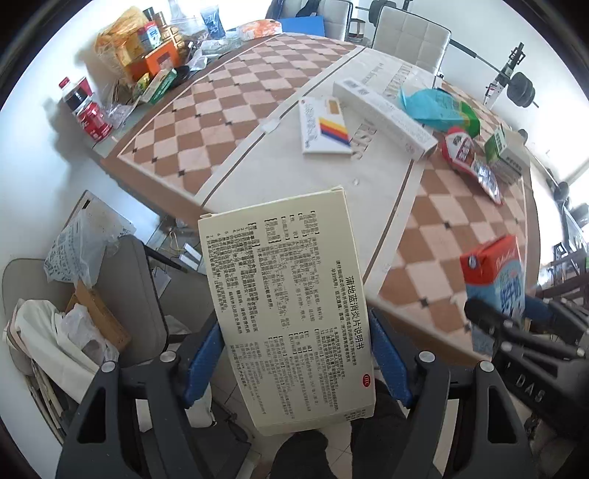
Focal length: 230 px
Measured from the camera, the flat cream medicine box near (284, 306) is ninety-seven millimetres away.
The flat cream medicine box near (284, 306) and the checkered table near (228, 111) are three hundred ninety millimetres apart.
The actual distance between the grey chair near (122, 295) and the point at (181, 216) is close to four hundred eighty-two millimetres.
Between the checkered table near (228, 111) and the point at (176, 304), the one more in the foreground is the checkered table near (228, 111).
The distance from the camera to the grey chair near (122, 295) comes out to five hundred twenty-six millimetres.
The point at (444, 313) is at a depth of two hundred thirty-three millimetres.
